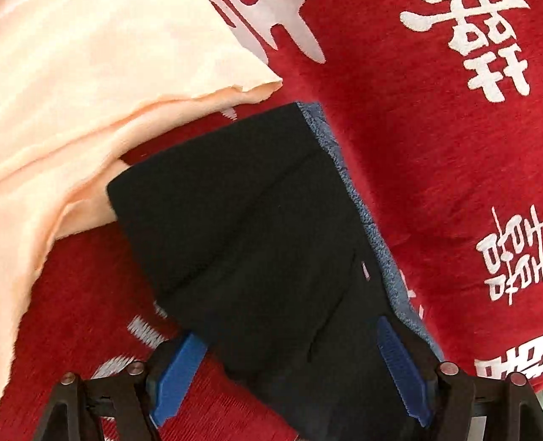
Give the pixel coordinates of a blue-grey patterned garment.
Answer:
(351, 194)

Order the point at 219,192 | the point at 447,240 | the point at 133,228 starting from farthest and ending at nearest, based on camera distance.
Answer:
the point at 447,240 → the point at 219,192 → the point at 133,228

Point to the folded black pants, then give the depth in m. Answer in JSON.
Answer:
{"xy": [250, 232], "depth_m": 0.124}

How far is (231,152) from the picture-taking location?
0.124 meters

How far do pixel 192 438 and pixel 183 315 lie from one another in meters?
0.076

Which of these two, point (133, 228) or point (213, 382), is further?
point (213, 382)

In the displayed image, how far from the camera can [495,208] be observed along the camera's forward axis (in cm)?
25.7

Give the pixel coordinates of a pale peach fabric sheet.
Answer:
(60, 106)

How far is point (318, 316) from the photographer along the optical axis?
0.460ft

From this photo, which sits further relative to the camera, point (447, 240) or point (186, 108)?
point (447, 240)

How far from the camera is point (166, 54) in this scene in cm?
11.5

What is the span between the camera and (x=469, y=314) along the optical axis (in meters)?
0.353

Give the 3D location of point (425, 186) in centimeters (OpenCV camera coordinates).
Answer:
(19.6, -4.8, 29.0)

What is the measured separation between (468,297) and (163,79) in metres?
0.494

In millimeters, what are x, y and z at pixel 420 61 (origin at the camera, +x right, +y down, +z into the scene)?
(158, -182, 213)

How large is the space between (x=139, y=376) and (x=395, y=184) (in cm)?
33.3

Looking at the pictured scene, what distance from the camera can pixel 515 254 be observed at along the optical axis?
0.873ft

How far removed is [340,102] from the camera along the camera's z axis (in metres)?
0.285

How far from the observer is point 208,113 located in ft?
0.458

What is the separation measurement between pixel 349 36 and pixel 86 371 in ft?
1.153
